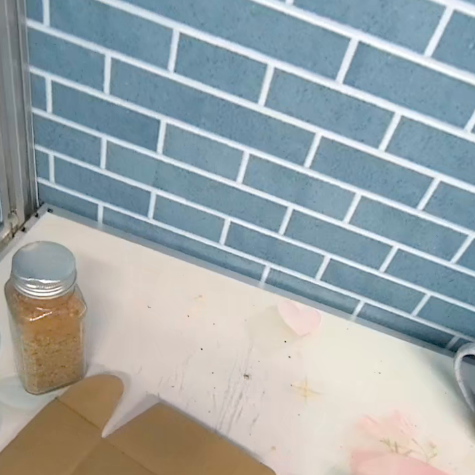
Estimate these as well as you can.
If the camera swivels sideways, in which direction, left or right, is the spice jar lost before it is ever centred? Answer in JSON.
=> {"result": "right"}
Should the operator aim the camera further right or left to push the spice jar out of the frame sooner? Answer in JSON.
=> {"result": "right"}
